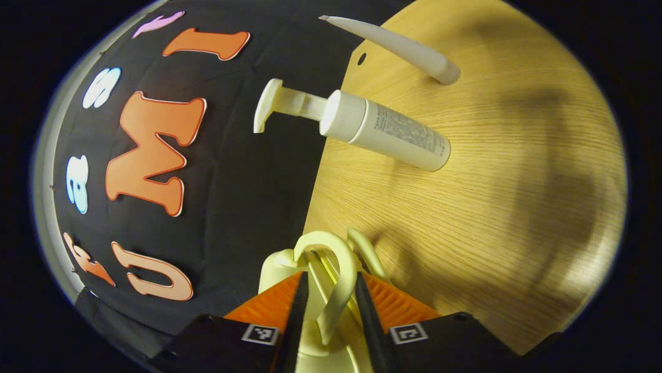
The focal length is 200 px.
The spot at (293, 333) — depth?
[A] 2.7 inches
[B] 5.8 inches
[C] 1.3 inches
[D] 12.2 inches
A
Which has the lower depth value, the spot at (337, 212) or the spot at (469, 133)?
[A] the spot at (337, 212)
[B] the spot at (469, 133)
B
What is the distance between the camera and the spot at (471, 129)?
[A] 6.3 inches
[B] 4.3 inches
A
